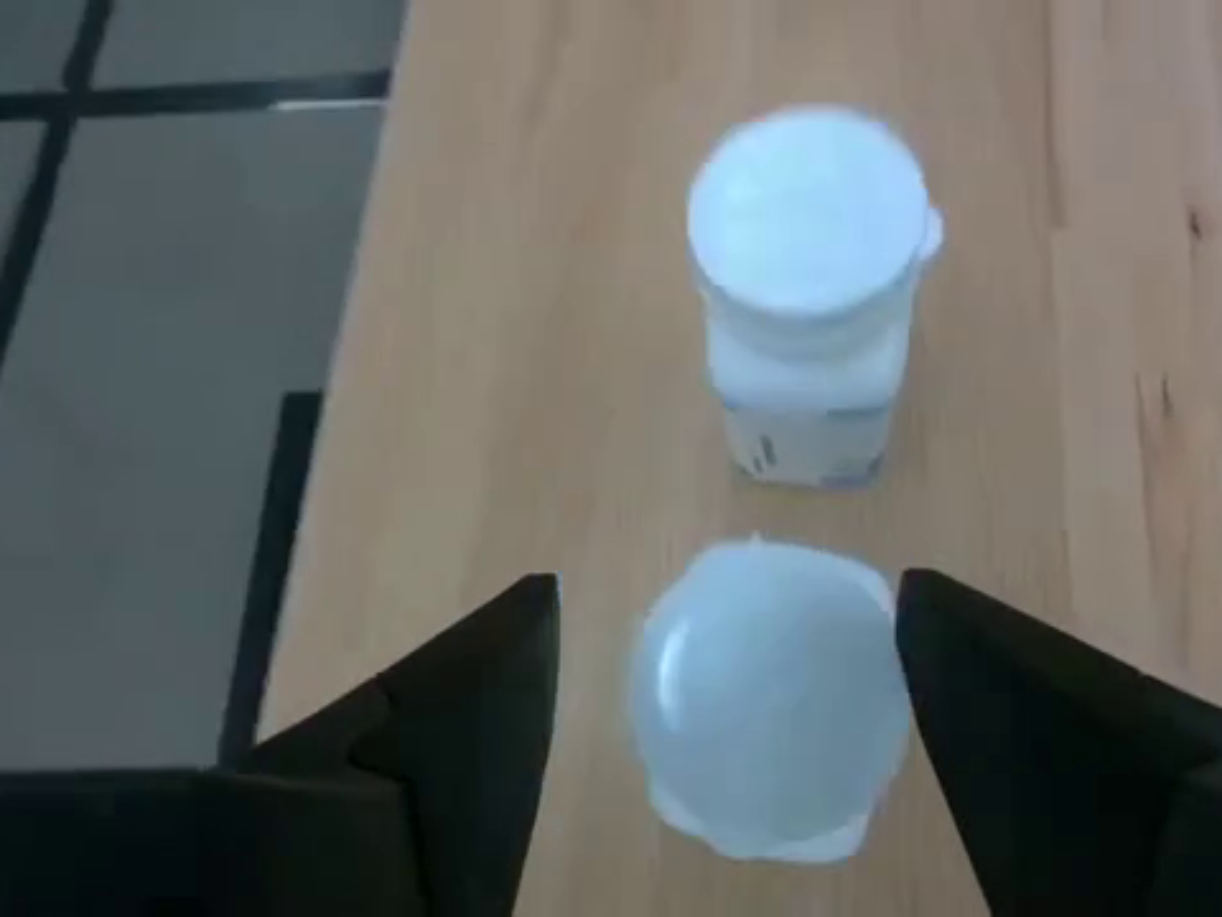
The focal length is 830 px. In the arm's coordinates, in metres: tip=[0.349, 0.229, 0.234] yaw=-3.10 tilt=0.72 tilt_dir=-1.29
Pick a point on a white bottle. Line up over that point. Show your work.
White bottle: pixel (815, 225)
Spot straight below the gripper: (801, 713)
Gap right in the image ≈ 0.016 m
Gap up in the image ≈ 0.060 m
Image right, in the arm's axes = (cos(yaw), sin(yaw)) = (cos(-3.10), sin(-3.10)) = (-0.999, -0.042)
Image up, in the arm's axes = (-sin(yaw), cos(yaw)) = (0.042, -0.999)
Move = gap right × image right + gap up × image up = 0.016 × (-0.999, -0.042) + 0.060 × (0.042, -0.999) = (-0.013, -0.061) m
New position = tip + move = (0.349, 0.229) + (-0.013, -0.061) = (0.336, 0.168) m
Distance to move = √((-0.013)² + (-0.061)²) = 0.062 m
Already lined up (within 0.02 m)? 0.062 ≥ 0.02, so no
